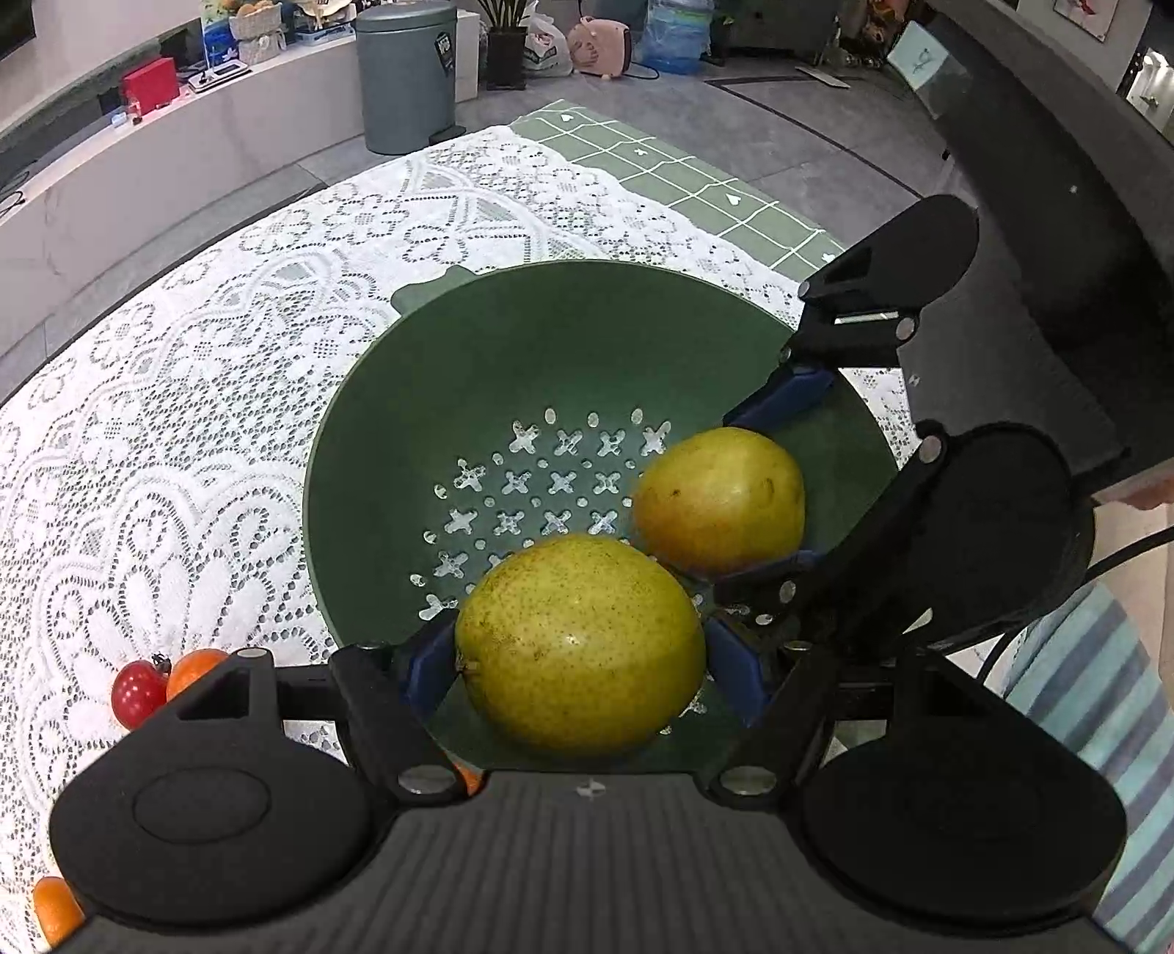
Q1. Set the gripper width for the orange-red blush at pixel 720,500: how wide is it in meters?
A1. 0.066

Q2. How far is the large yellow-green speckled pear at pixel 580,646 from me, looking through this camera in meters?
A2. 0.117

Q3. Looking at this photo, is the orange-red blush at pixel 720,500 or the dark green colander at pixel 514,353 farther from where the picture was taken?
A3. dark green colander

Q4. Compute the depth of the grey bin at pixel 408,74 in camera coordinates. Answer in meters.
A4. 0.958

